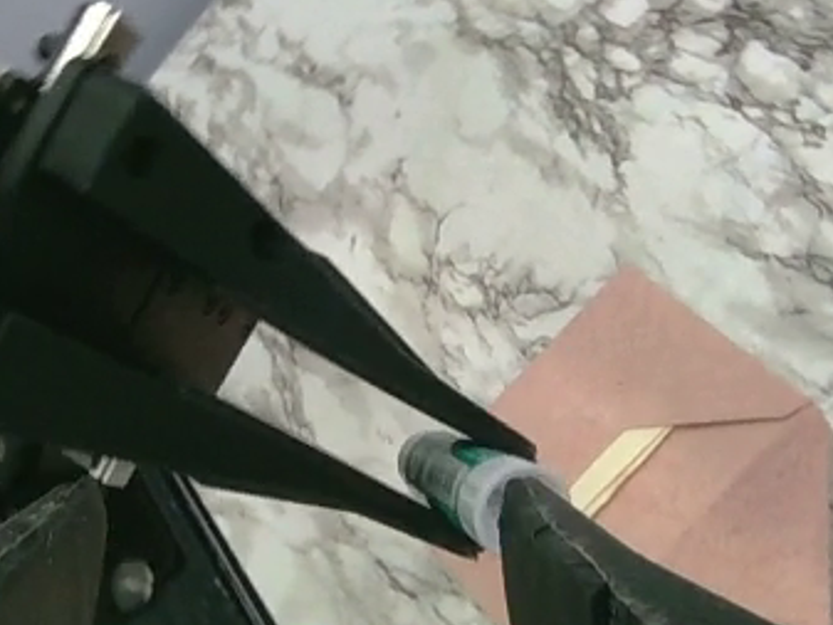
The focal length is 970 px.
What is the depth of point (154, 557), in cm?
56.8
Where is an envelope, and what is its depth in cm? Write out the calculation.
Location: (693, 453)
Edge pixels: (549, 344), (829, 556)
Apparent size = √((829 - 549)² + (556 - 344)²) = 351 px
True size ≈ 15.9 cm
Depth = focal length × true size / apparent size = 970 × 15.9 / 351 = 43.9 cm
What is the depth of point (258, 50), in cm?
66.9
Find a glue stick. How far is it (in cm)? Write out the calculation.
Location: (463, 478)
Edge pixels: (445, 518), (496, 451)
Apparent size = √((496 - 445)² + (518 - 451)²) = 84 px
True size ≈ 1.8 cm
Depth = focal length × true size / apparent size = 970 × 1.8 / 84 = 20.8 cm
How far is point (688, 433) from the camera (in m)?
0.424
